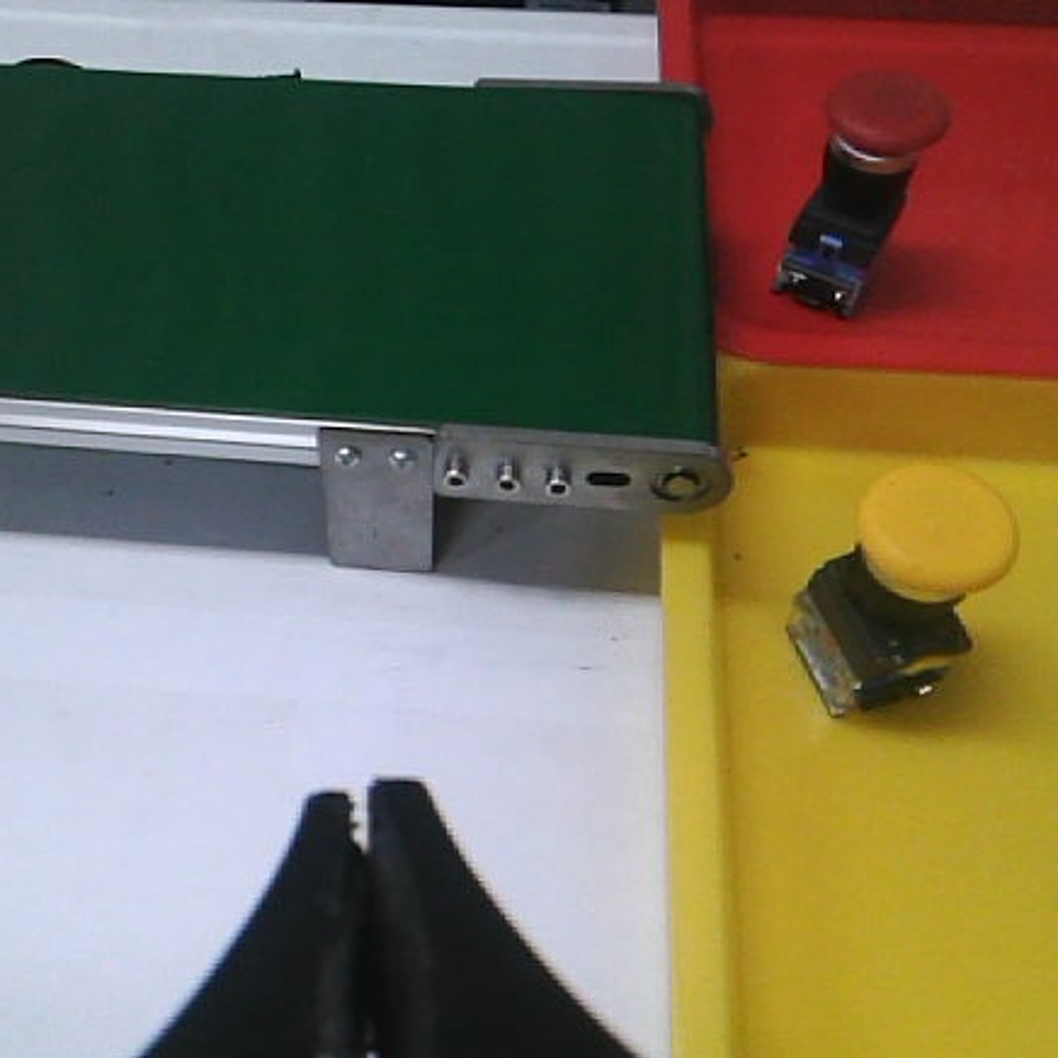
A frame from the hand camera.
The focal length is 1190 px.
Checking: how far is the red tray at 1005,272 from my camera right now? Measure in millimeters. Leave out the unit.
446
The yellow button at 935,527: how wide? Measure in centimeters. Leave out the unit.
3.6
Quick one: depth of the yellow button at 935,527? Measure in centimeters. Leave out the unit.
29.6
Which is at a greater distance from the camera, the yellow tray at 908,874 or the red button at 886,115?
red button
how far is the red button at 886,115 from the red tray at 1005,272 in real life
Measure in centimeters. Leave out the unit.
10.4
